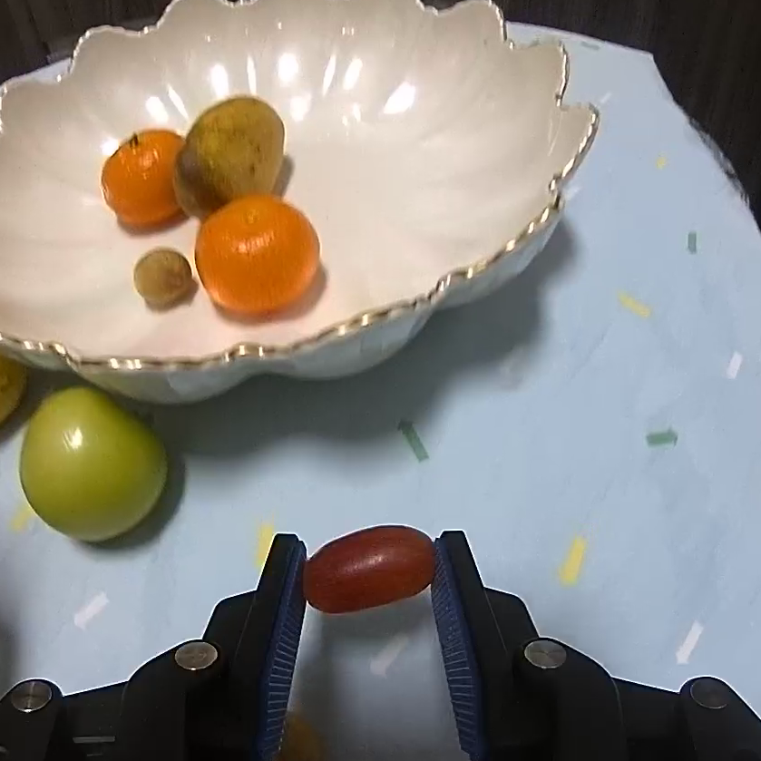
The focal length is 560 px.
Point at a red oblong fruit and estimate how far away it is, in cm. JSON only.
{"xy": [376, 565], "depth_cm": 11.2}
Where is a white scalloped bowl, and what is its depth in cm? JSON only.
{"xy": [432, 140], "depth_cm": 25.6}
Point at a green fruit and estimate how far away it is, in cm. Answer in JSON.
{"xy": [94, 467], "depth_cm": 14.4}
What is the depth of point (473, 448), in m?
0.185
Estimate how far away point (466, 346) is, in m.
0.205
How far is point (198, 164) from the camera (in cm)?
19.1
